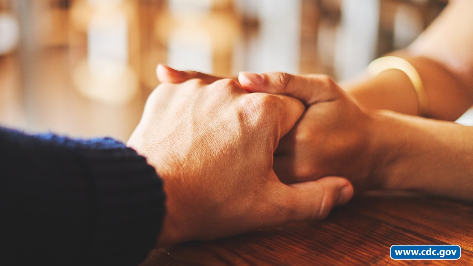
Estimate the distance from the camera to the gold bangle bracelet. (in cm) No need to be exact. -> The depth is 44 cm.
